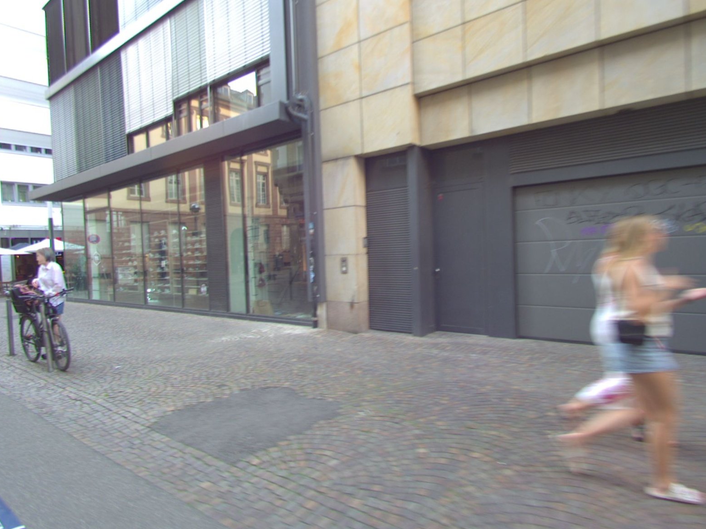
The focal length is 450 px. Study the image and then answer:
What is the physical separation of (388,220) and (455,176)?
4.35 feet

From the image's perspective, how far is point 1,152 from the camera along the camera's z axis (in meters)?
24.5

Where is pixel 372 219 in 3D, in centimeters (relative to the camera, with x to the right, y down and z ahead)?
(35, -78, 815)

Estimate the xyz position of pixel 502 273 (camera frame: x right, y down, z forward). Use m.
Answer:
(2.32, 0.14, 7.13)

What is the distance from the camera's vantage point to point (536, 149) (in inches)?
265

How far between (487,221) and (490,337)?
1788 mm

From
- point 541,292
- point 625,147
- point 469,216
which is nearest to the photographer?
point 625,147

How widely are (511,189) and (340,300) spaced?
3.46 m

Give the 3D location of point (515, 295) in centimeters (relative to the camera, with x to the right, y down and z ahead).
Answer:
(250, 46, 706)

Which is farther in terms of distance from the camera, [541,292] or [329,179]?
[329,179]

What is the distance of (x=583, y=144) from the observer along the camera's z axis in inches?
249

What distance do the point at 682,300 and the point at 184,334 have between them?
26.9 ft

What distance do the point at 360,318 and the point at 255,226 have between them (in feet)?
12.5

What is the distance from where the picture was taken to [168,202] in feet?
106

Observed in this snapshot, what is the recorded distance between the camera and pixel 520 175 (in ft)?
22.7

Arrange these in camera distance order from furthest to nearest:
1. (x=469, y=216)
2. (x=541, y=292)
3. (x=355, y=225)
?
(x=355, y=225) → (x=469, y=216) → (x=541, y=292)

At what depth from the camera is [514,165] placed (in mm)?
6915

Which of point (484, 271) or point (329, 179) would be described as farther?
point (329, 179)

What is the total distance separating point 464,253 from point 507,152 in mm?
1658

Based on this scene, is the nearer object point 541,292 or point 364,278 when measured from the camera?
point 541,292

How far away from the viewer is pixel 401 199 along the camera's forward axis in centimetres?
792

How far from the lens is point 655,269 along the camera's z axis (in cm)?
266

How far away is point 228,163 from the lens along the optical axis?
1062cm
